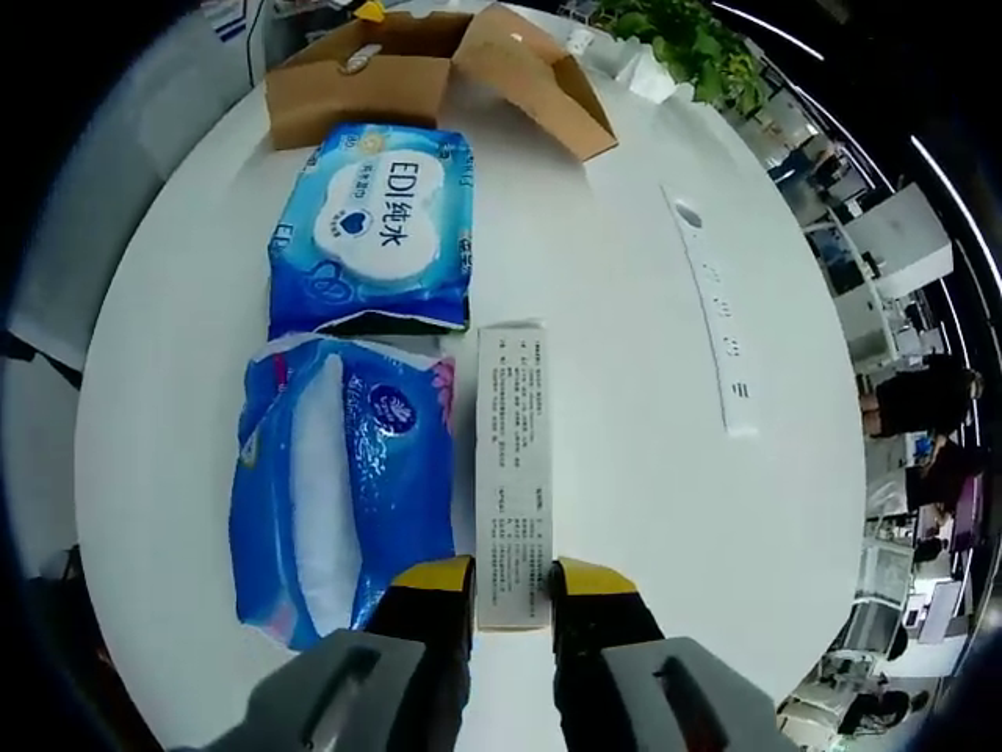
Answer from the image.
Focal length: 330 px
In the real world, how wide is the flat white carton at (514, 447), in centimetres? I'd put it at 2.6cm.
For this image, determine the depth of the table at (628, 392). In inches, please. Looks like 8.4in.
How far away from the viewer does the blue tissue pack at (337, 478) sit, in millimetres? Its depth is about 100mm.
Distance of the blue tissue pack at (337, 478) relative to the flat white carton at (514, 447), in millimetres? Somewhere around 64mm.
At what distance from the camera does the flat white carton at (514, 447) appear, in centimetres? Approximately 11.6cm.
